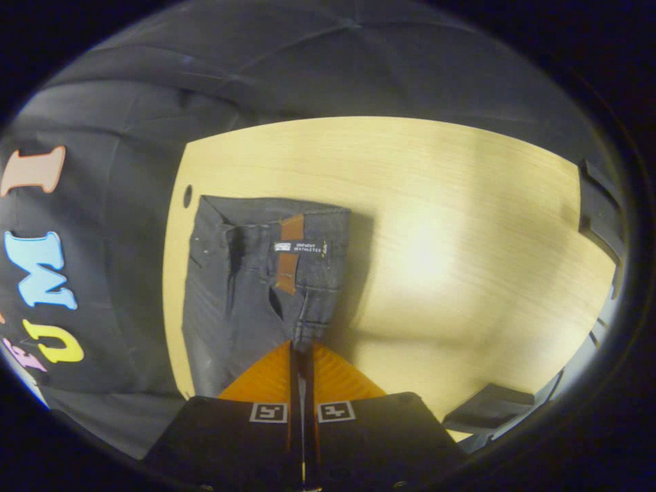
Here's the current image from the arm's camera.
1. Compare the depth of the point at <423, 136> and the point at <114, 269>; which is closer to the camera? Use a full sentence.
Weighing the point at <423, 136> against the point at <114, 269> for camera distance, the nearer is the point at <423, 136>.
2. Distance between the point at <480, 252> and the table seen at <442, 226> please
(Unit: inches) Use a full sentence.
The actual distance between the point at <480, 252> and the table seen at <442, 226> is close to 1.3 inches.
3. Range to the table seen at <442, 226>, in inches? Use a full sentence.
The estimated depth of the table seen at <442, 226> from the camera is 5.1 inches.
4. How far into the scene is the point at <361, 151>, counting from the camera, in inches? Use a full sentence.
In camera coordinates, the point at <361, 151> has a depth of 6.5 inches.
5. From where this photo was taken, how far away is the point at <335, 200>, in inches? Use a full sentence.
Along the camera's viewing axis, the point at <335, 200> is 7.0 inches out.
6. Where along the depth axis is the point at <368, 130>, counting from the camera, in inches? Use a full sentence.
Measured from the camera, the point at <368, 130> is 6.3 inches away.
